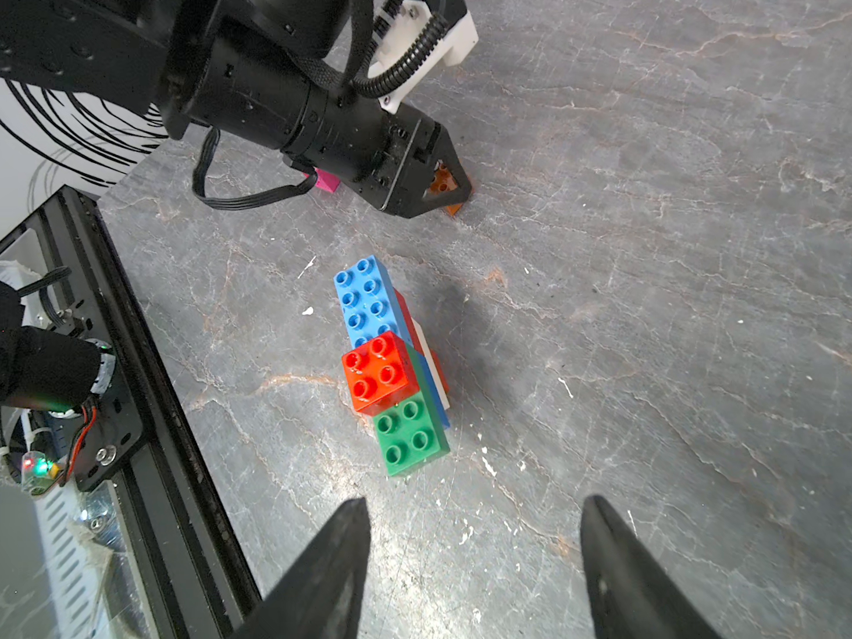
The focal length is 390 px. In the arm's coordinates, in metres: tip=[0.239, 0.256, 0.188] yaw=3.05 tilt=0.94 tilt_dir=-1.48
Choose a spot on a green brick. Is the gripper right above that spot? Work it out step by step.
Green brick: at (407, 427)
Going straight down, the gripper lands at: (539, 505)
Error right in the picture ~ -0.062 m
Error up in the picture ~ 0.037 m
Picture right, in the arm's axes = (cos(yaw), sin(yaw)) = (cos(3.05), sin(3.05)) = (-0.996, 0.091)
Picture up, in the arm's axes = (-sin(yaw), cos(yaw)) = (-0.091, -0.996)
Move = error right * picture right + error up * picture up = -0.062 * (-0.996, 0.091) + 0.037 * (-0.091, -0.996) = (0.058, -0.042) m
Goal = tip + move = (0.239, 0.256) + (0.058, -0.042) = (0.297, 0.214) m
Length of the move = sqrt(0.058**2 + (-0.042)**2) = 0.072 m
Lined up (within 0.02 m)? 0.072 >= 0.02, so no
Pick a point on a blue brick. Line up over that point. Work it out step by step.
Blue brick: at (364, 288)
Going straight down, the gripper lands at: (539, 505)
Error right in the picture ~ -0.096 m
Error up in the picture ~ 0.116 m
Picture right, in the arm's axes = (cos(yaw), sin(yaw)) = (cos(3.05), sin(3.05)) = (-0.996, 0.091)
Picture up, in the arm's axes = (-sin(yaw), cos(yaw)) = (-0.091, -0.996)
Move = error right * picture right + error up * picture up = -0.096 * (-0.996, 0.091) + 0.116 * (-0.091, -0.996) = (0.085, -0.124) m
Goal = tip + move = (0.239, 0.256) + (0.085, -0.124) = (0.324, 0.132) m
Length of the move = sqrt(0.085**2 + (-0.124)**2) = 0.150 m
Lined up before the move (within 0.02 m)? 0.150 >= 0.02, so no
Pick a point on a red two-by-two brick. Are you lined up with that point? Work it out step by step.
Red two-by-two brick: at (380, 373)
Going straight down, the gripper lands at: (539, 505)
Error right in the picture ~ -0.070 m
Error up in the picture ~ 0.058 m
Picture right, in the arm's axes = (cos(yaw), sin(yaw)) = (cos(3.05), sin(3.05)) = (-0.996, 0.091)
Picture up, in the arm's axes = (-sin(yaw), cos(yaw)) = (-0.091, -0.996)
Move = error right * picture right + error up * picture up = -0.070 * (-0.996, 0.091) + 0.058 * (-0.091, -0.996) = (0.064, -0.064) m
Goal = tip + move = (0.239, 0.256) + (0.064, -0.064) = (0.303, 0.192) m
Length of the move = sqrt(0.064**2 + (-0.064)**2) = 0.091 m
Lined up (within 0.02 m)? 0.091 >= 0.02, so no
